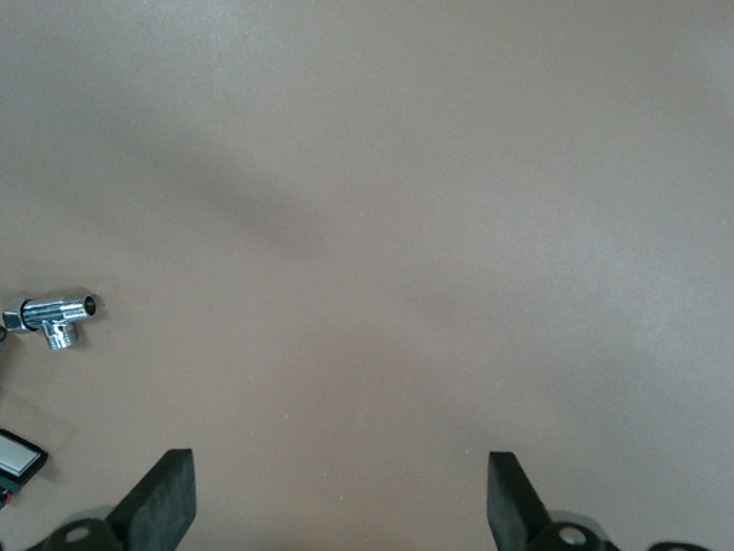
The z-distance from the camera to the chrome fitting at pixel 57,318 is 14.2 in.
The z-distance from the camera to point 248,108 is 13.5 in.
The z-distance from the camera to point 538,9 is 12.9 in.
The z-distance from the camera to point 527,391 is 15.2 in.
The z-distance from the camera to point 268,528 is 16.3 in.
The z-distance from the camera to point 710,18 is 12.9 in.
